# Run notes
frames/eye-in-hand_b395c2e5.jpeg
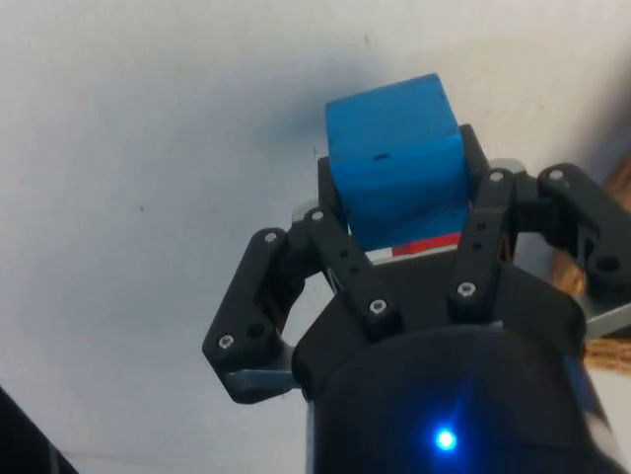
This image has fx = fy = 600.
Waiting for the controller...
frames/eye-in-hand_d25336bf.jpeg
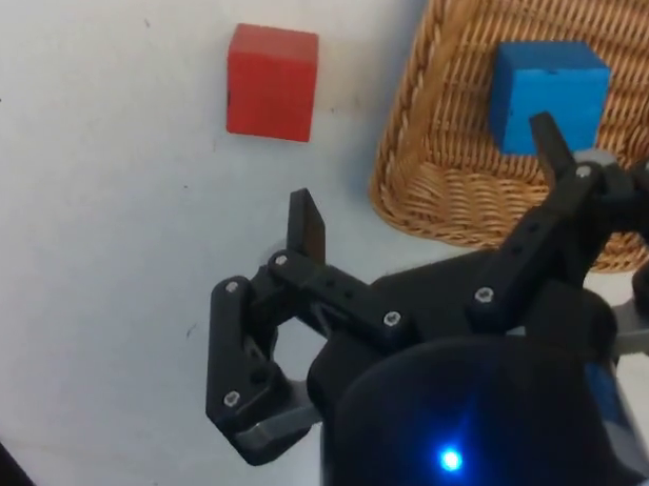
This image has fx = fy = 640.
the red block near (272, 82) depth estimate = 357mm
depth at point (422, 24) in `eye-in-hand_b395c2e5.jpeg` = 298mm
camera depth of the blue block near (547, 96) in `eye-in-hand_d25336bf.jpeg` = 341mm
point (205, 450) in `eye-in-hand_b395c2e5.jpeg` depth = 568mm
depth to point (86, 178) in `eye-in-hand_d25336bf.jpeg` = 450mm
